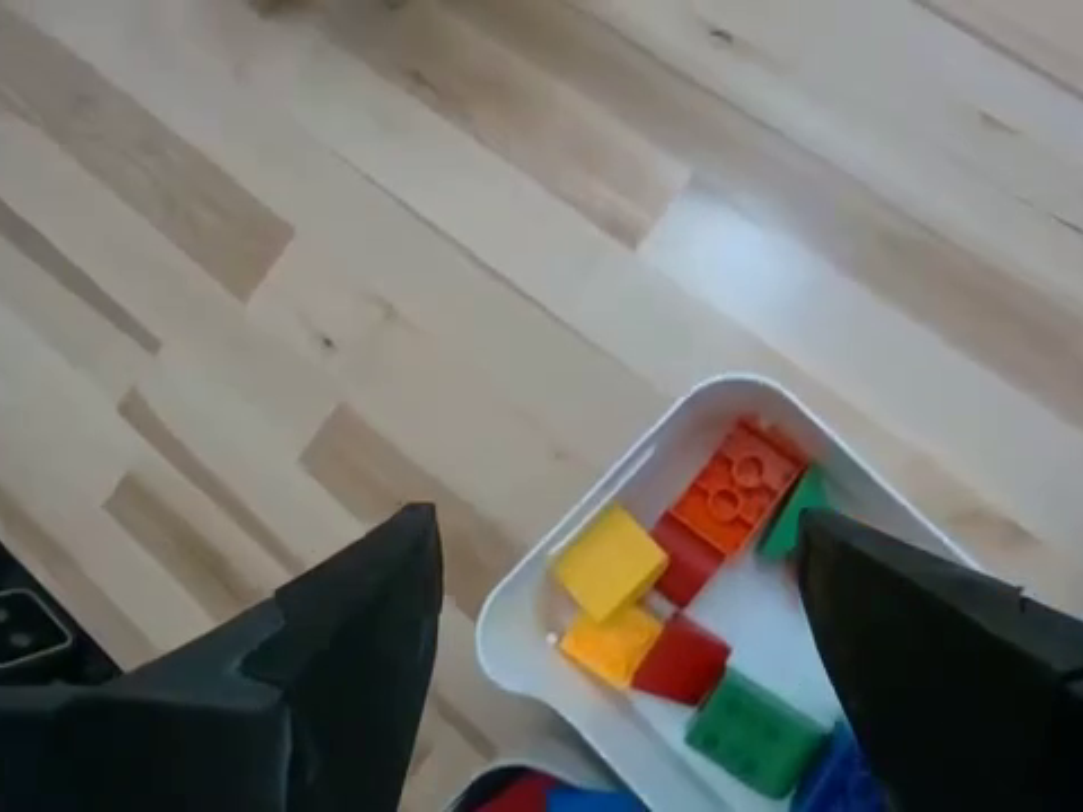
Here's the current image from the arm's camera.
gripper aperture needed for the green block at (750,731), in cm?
Around 4.6 cm.
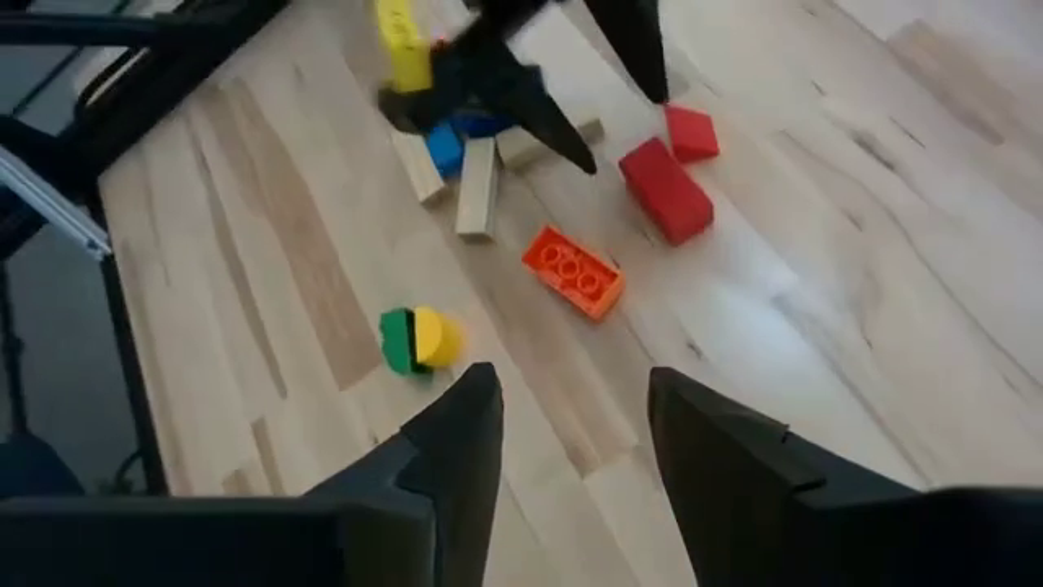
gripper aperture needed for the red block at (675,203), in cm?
Around 3.2 cm.
